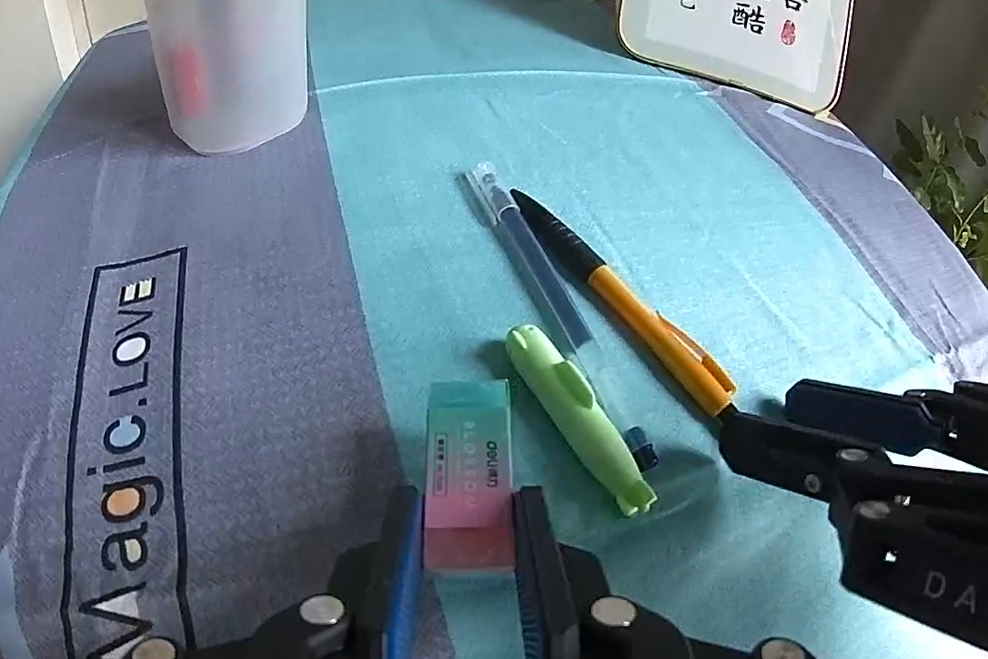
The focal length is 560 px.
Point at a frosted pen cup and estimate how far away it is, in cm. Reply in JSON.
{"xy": [226, 22], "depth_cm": 17.7}
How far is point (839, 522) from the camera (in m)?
0.105
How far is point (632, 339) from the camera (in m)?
0.188
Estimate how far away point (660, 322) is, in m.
0.184
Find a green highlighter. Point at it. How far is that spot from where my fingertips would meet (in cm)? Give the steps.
Where the fingertips would meet: at (474, 510), depth ≈ 13.1 cm
Green highlighter: at (555, 380), depth ≈ 16.0 cm
Ahead = object depth - fingertip depth = 16.0 - 13.1 = 2.9 cm
Right of the fingertips ≈ 2.3 cm
Down from the fingertips ≈ -3.0 cm
Distance = sqrt(ahead^2 + right^2 + down^2) = sqrt(2.9^2 + 2.3^2 + (-3.0)^2) = 4.8 cm
